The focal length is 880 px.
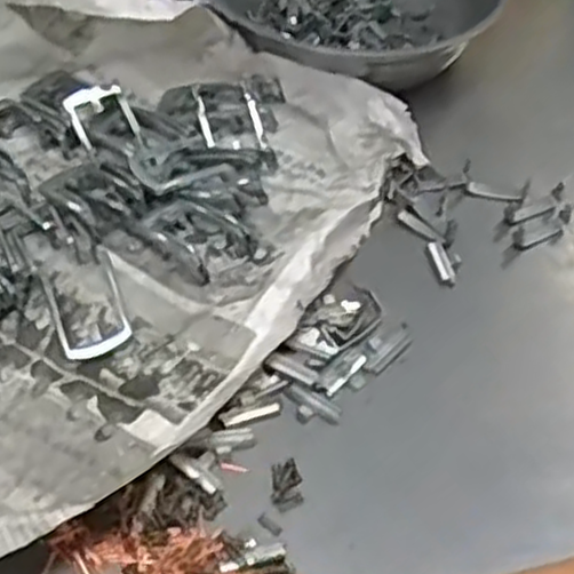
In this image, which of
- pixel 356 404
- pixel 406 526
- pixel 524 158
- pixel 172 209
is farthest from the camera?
pixel 524 158

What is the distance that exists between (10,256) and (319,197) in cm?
17.4

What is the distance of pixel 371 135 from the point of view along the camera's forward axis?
543 millimetres

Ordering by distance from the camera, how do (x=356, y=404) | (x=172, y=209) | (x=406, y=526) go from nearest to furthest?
(x=406, y=526)
(x=356, y=404)
(x=172, y=209)

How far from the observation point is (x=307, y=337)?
0.436 metres

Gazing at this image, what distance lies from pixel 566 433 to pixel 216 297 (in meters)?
0.186

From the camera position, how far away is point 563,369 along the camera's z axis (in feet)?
1.433

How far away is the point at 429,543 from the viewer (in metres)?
0.378

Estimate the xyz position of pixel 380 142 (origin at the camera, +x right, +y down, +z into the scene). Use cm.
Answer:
(5.7, -8.9, 53.7)

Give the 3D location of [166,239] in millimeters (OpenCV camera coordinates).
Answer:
(-66, -26, 480)

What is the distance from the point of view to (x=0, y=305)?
0.449m

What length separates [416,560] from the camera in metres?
0.374

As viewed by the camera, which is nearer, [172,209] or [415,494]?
[415,494]

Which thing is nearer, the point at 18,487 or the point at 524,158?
the point at 18,487

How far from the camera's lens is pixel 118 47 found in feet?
1.856

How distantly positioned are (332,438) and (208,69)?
284mm

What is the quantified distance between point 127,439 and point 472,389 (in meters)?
0.167

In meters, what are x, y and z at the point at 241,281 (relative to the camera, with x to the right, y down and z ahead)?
(-0.024, -0.003, 0.462)

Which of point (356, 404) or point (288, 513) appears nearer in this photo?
point (288, 513)

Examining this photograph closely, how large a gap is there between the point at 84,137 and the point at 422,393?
0.842 ft

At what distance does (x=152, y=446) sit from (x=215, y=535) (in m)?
0.047

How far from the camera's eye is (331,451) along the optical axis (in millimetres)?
402

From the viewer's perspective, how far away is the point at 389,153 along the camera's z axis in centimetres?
52.6
